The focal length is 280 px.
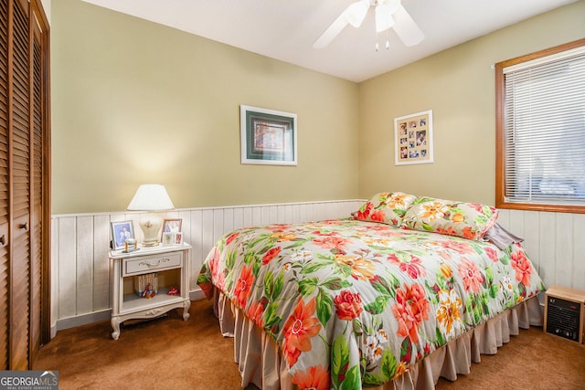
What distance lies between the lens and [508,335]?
2.02 metres

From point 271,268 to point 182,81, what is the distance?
6.92 feet

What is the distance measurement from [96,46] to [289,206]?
7.74 feet

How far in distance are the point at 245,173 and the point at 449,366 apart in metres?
2.39

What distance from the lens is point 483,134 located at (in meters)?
2.75

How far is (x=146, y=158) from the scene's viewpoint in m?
2.54

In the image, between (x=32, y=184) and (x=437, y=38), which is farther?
(x=437, y=38)

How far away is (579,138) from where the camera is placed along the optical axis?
2.22m

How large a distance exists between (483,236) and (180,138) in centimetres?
274

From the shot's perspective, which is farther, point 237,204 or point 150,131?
point 237,204

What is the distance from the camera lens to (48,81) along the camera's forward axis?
2037 millimetres

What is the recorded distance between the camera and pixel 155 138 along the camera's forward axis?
8.47 ft

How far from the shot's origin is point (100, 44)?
233cm

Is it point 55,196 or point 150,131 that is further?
point 150,131

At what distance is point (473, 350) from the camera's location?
1.78 metres

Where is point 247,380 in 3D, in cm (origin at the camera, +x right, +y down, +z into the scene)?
(-25, 102, 155)

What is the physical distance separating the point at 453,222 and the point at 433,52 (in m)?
1.98

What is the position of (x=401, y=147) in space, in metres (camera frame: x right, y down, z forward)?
(1.35, -0.59, 3.50)

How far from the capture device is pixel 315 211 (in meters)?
3.68

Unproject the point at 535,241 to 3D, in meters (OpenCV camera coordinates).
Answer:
(2.09, 0.40, 2.43)

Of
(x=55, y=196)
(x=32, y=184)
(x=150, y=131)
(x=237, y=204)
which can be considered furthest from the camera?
(x=237, y=204)

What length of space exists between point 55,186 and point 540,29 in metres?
4.15

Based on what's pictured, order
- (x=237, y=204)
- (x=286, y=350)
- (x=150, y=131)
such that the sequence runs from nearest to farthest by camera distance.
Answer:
(x=286, y=350), (x=150, y=131), (x=237, y=204)
